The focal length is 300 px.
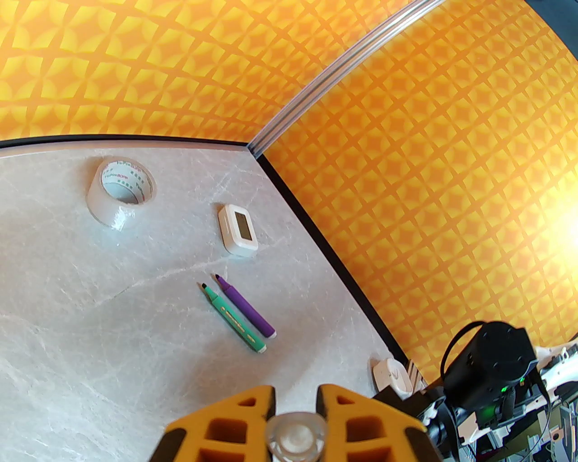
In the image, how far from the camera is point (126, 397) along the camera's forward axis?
0.775ft

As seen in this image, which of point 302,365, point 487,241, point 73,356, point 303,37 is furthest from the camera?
point 487,241

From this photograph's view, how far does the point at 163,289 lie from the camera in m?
0.349

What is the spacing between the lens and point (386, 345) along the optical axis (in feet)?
2.299

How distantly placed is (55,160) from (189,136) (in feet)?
1.066

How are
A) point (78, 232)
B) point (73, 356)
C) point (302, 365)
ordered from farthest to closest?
point (302, 365) → point (78, 232) → point (73, 356)

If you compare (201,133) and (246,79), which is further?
(201,133)

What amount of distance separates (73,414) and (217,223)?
37.7 cm

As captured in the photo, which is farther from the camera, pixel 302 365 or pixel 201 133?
pixel 201 133

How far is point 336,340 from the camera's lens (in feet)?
1.806

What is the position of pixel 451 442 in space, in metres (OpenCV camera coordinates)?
(0.151, 0.184, 0.197)

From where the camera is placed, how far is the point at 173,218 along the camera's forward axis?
429 mm

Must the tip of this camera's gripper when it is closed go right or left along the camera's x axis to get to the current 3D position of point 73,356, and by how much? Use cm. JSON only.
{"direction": "left", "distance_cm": 20.2}

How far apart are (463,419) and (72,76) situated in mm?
589

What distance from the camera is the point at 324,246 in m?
0.760

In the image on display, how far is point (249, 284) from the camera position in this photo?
0.470 meters

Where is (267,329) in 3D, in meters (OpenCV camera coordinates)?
(-0.028, 0.123, 0.418)

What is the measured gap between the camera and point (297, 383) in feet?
1.368

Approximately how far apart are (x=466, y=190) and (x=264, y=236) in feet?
1.537

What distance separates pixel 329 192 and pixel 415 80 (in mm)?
366

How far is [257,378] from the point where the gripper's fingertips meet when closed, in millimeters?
312

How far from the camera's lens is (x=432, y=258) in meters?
0.672

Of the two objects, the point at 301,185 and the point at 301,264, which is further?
the point at 301,185

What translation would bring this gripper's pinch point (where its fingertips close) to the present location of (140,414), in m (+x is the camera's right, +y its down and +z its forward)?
(-0.141, 0.125, 0.144)

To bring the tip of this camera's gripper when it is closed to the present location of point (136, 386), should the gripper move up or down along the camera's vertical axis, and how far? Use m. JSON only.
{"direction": "down", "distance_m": 0.101}

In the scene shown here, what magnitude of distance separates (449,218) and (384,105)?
12.10 inches

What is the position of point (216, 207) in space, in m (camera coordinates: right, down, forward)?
(-0.124, -0.061, 0.517)
